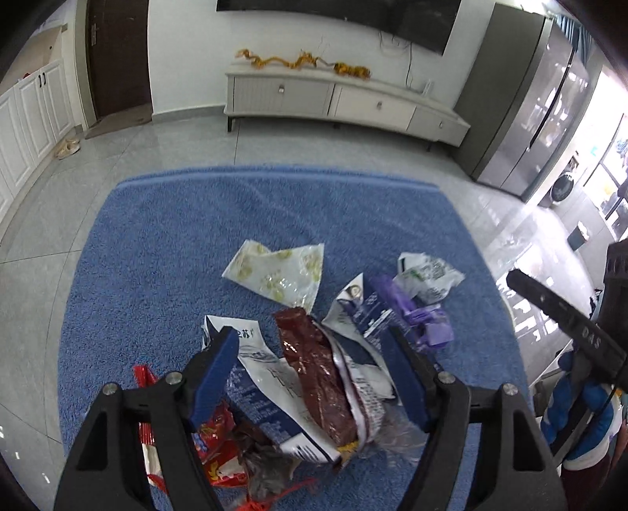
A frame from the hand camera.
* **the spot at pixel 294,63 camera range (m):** 1.09
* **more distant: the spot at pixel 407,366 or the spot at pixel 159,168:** spot at pixel 159,168
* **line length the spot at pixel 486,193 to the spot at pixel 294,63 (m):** 1.73
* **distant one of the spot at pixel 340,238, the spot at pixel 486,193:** spot at pixel 486,193
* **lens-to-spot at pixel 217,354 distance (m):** 0.09
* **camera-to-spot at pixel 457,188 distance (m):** 1.42
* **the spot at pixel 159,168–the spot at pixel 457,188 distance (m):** 1.87
